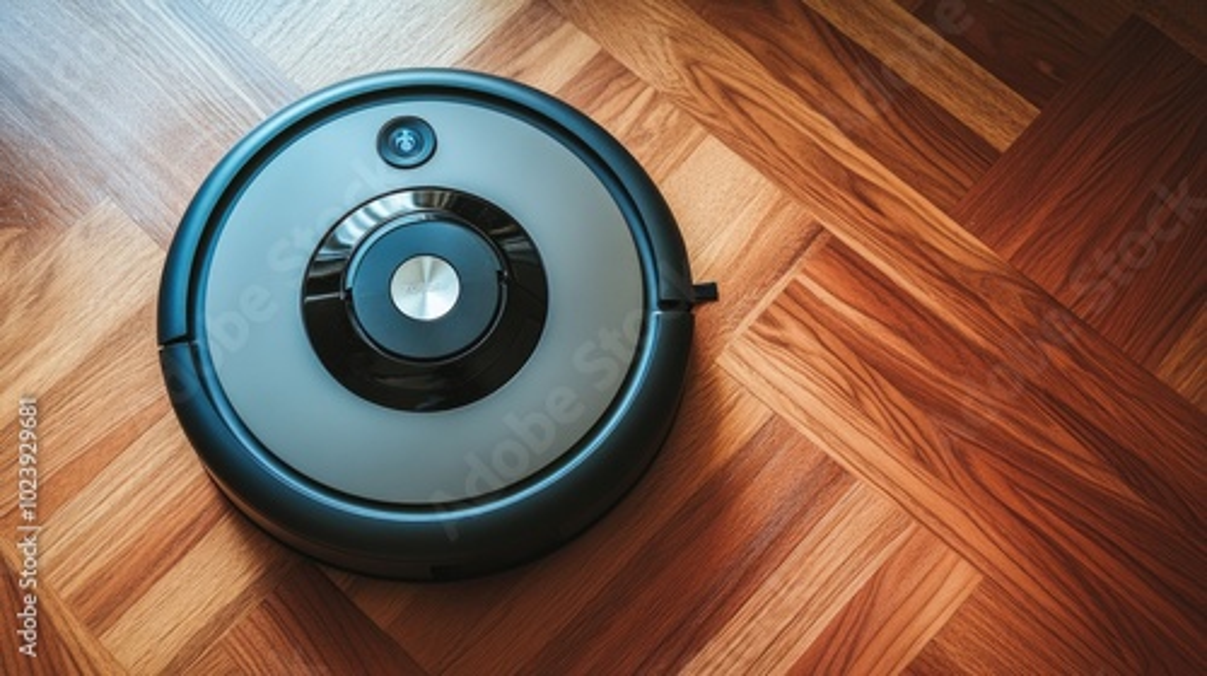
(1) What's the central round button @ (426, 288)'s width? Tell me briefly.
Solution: Around 98 mm, I'd say.
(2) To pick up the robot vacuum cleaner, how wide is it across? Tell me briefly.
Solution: About 346 mm across.
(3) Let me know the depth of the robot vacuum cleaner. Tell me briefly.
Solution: Approximately 1188 mm.
